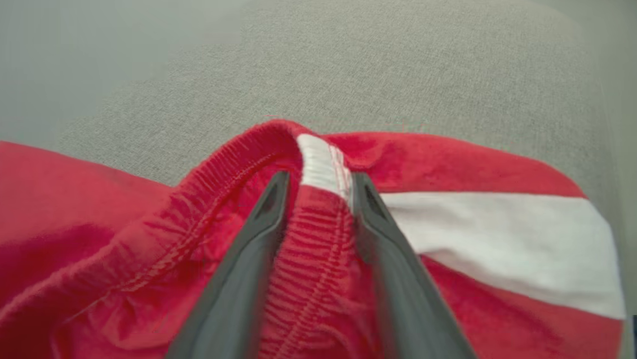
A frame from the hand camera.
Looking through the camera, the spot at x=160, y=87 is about 0.277 meters away.
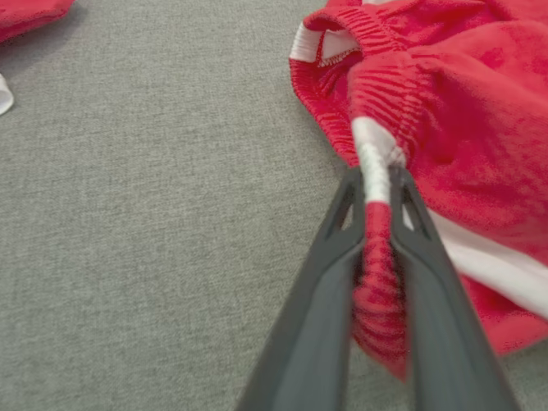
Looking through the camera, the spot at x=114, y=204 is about 0.181 meters away.
